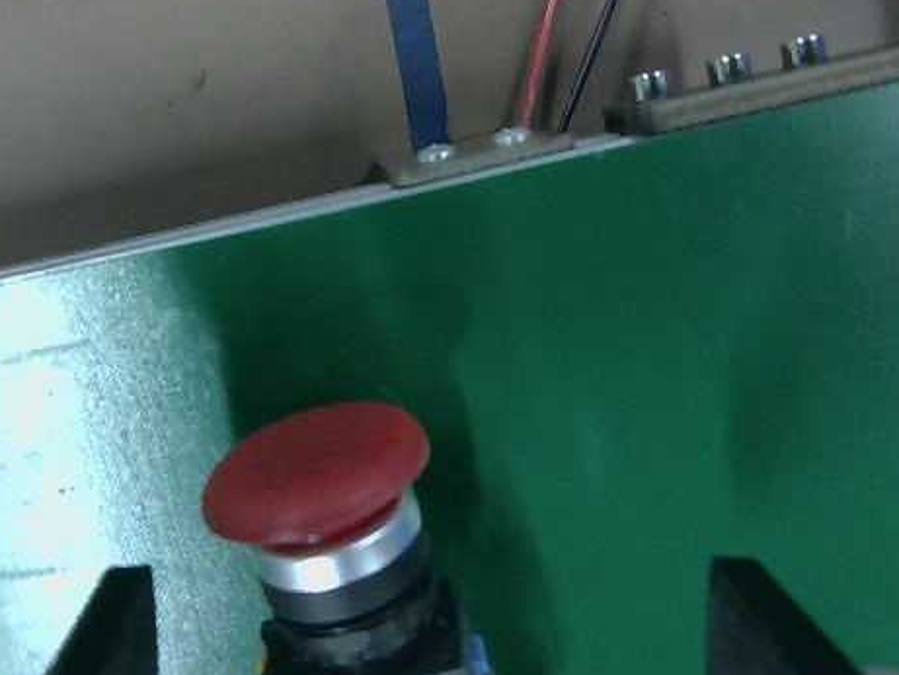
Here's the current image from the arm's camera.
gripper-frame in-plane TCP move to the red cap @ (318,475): Left: 1.8cm, up: 2.3cm
